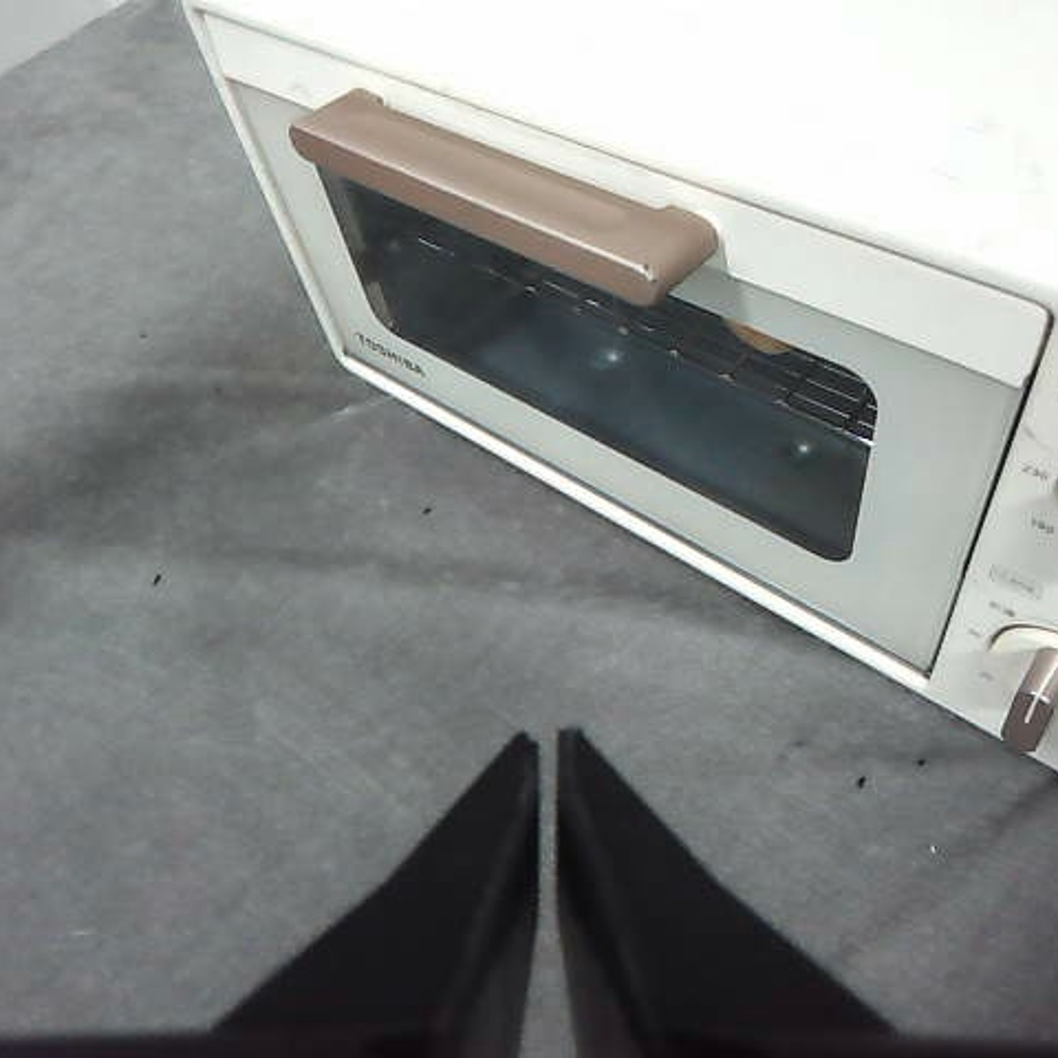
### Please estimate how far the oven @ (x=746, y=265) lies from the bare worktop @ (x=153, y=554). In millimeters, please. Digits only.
323

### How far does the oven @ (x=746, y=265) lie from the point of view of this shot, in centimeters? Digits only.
25.3

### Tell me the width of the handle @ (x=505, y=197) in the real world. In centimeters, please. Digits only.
2.6

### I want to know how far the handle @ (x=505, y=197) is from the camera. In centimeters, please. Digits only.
26.8

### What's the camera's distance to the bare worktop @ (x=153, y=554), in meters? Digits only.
0.462

